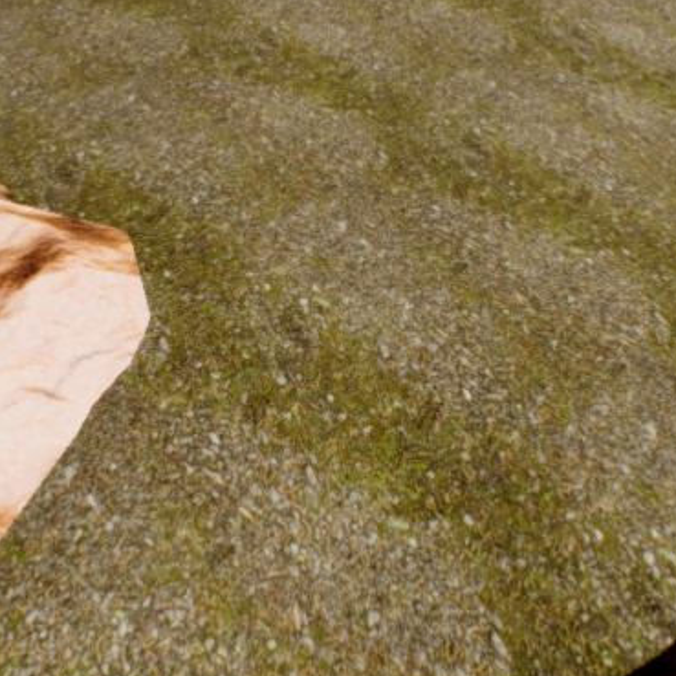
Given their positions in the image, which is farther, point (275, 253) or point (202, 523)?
point (275, 253)

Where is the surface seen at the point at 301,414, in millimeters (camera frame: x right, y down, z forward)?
(-278, 551, 4392)

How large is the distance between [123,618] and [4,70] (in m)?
6.51

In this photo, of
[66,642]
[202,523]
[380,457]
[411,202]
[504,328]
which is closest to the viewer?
[66,642]

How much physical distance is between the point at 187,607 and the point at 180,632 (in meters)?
0.13

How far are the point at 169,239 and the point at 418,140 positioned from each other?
9.56 feet

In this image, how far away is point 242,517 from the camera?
3.94 metres

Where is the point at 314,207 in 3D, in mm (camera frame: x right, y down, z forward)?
(-236, -1268, 5553)

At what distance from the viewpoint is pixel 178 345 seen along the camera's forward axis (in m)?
4.54

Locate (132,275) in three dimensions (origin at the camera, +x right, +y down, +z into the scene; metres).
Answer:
(-1.76, -0.54, 4.91)

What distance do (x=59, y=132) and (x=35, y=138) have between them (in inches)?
10.0

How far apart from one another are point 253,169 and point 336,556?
369cm

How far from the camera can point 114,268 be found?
16.0ft

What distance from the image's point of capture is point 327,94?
6554 mm

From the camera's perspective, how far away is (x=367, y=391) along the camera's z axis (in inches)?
181

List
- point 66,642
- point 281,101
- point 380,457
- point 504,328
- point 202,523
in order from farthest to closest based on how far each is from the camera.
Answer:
point 281,101 > point 504,328 > point 380,457 > point 202,523 > point 66,642

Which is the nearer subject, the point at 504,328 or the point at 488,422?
the point at 488,422

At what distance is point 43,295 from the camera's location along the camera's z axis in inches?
176

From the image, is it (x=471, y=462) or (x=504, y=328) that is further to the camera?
(x=504, y=328)

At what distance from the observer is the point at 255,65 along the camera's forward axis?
6780mm

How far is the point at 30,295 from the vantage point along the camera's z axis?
14.5 feet

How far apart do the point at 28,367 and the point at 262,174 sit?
9.25 ft

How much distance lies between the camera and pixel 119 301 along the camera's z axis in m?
4.68
